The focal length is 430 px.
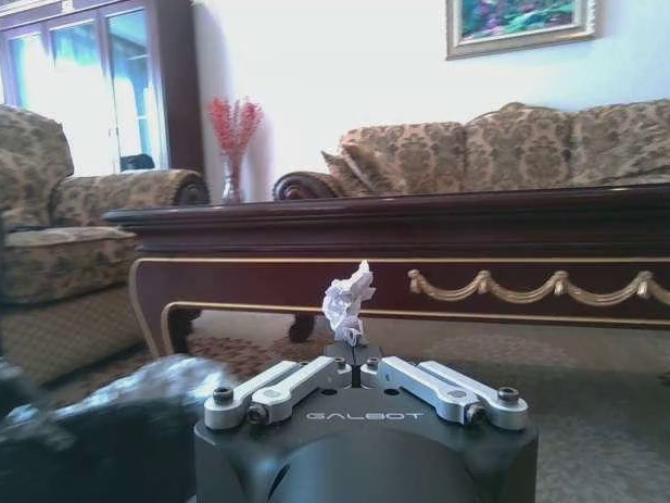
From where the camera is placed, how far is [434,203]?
65.1 cm

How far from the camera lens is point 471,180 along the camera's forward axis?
2.31 m

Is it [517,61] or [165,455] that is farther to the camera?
[517,61]

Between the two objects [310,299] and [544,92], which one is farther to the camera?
[544,92]

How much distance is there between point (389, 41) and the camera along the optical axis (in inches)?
104.91

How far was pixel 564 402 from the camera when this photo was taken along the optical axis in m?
1.02

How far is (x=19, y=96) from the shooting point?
318.4 centimetres

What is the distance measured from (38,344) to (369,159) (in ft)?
4.84

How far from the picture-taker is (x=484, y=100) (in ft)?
8.31

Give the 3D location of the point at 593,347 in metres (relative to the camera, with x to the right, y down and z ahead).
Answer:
(0.837, 0.310, 1.376)

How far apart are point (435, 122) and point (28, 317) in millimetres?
2099

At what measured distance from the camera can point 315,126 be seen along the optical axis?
9.483 feet

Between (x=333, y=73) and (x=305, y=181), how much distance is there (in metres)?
1.18

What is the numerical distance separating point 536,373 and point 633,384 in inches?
8.94

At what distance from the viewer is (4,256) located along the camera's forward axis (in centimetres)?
102.8

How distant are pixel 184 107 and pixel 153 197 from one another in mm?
1644

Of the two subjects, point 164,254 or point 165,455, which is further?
point 164,254

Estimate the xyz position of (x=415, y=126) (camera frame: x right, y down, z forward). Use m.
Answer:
(0.457, -0.711, 2.428)

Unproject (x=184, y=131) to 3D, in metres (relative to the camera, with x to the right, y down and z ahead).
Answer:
(-1.058, -0.838, 2.967)

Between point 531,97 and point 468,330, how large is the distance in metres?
1.58

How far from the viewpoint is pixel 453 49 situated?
255.0cm

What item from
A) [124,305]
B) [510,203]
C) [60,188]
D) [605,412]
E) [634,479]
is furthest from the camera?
[60,188]

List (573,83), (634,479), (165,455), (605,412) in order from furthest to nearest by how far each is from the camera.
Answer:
1. (573,83)
2. (605,412)
3. (634,479)
4. (165,455)
